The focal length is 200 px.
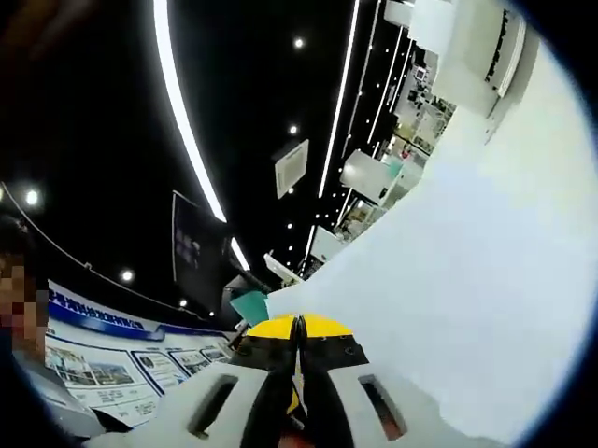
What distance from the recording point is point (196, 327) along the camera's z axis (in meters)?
3.626

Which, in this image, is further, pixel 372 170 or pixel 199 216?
pixel 372 170

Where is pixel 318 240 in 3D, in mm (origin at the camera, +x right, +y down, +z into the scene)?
(283, 187, 2789)

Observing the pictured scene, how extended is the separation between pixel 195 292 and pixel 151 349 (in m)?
1.694

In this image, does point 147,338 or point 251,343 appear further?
point 147,338

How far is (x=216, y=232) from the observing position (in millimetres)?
712

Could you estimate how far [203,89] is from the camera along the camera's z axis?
5.401ft

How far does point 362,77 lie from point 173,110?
484.9cm

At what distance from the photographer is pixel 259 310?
2.515 feet

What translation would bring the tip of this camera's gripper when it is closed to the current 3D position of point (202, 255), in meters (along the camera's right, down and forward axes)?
(-0.433, 0.068, 0.661)

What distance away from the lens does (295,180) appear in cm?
387.1

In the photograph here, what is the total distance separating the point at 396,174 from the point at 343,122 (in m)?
2.115

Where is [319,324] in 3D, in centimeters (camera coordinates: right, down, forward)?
(1.1, 5.2, 9.6)

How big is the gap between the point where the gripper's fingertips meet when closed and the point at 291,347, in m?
0.055

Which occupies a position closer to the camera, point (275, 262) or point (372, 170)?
point (275, 262)

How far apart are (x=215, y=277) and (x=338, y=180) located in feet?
17.643

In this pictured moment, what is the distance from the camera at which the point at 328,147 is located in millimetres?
4544

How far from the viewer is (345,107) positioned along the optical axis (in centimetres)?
434.1

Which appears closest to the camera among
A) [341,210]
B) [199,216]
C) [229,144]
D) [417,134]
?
[199,216]

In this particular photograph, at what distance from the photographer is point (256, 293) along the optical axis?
86.8cm

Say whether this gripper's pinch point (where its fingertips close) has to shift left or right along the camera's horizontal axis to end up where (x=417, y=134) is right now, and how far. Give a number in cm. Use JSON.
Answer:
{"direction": "right", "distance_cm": 316.2}

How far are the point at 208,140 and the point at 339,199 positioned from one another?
429.1cm

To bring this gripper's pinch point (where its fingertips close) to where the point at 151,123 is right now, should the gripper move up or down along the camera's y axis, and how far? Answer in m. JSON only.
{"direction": "up", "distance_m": 1.130}

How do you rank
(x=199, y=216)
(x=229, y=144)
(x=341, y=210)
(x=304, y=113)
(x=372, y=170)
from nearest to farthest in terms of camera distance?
1. (x=199, y=216)
2. (x=229, y=144)
3. (x=304, y=113)
4. (x=372, y=170)
5. (x=341, y=210)

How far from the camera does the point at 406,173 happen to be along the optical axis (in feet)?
9.989

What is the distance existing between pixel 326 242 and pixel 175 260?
6.737ft

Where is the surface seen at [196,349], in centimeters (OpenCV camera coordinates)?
(-176.2, 212.9, 259.9)
